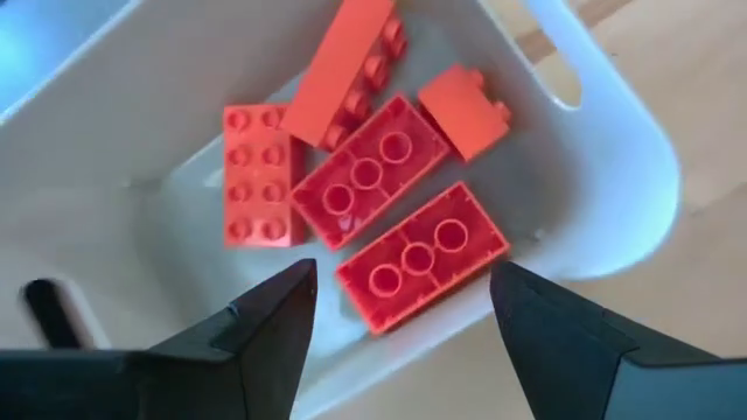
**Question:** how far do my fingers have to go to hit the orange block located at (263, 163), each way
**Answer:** 61 millimetres left / 19 millimetres up / 69 millimetres forward.

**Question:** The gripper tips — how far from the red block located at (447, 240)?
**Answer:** 46 millimetres.

